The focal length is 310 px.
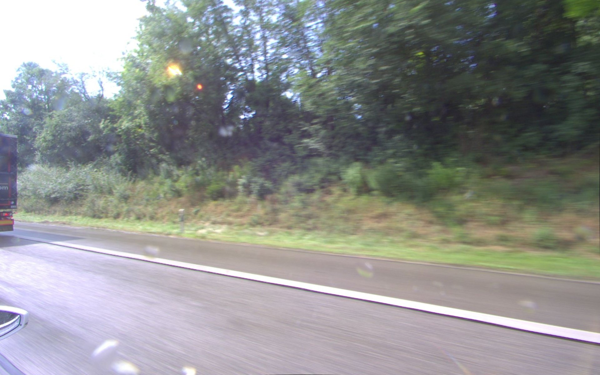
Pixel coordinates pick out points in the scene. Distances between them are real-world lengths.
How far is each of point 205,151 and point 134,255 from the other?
50.7 ft

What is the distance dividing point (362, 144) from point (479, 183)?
6.10 m

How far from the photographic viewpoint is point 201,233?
1222 cm

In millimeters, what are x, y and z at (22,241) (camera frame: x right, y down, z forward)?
(-9401, 1563, 10389)

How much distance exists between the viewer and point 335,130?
16.7 meters

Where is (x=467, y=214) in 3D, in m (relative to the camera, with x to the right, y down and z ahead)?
(5.37, 0.65, 9.87)

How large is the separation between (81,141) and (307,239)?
3113 centimetres

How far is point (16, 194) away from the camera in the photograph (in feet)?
40.9

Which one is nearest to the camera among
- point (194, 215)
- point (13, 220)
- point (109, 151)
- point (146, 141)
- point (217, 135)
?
point (13, 220)

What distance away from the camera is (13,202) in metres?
12.3

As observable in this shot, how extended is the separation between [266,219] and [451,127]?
353 inches

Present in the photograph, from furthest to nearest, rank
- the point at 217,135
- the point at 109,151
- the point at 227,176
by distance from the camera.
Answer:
the point at 109,151 → the point at 217,135 → the point at 227,176

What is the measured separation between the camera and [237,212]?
49.9ft

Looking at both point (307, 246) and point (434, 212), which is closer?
point (307, 246)

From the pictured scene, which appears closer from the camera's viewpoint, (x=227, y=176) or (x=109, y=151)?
(x=227, y=176)

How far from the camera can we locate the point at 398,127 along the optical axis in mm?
12833

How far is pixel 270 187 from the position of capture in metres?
15.3

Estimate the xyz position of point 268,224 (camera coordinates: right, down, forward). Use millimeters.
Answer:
(-1392, 1319, 13372)

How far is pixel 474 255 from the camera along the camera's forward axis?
8399 mm

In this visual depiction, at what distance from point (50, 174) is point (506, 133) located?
35655 millimetres

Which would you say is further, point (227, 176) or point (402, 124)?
point (227, 176)

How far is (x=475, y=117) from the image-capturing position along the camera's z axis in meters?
13.4

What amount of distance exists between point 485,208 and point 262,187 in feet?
31.4
